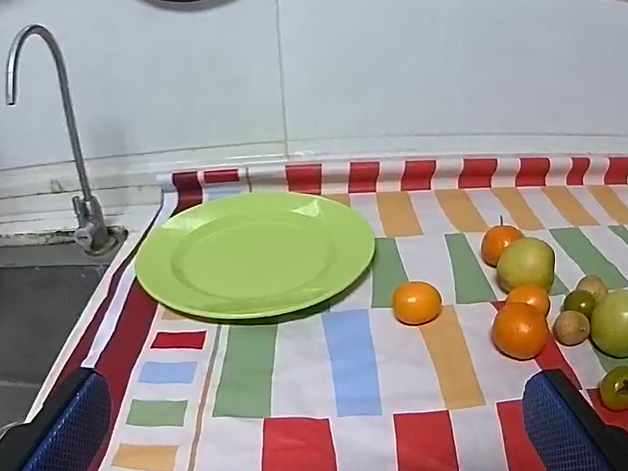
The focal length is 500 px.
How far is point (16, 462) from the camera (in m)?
0.068
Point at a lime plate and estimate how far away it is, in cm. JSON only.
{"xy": [257, 255], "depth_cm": 46.5}
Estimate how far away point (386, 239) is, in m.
0.485
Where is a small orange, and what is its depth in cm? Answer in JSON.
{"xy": [414, 303], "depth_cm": 36.1}
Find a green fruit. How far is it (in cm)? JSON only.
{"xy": [622, 321], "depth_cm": 30.2}
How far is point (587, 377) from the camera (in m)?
0.301
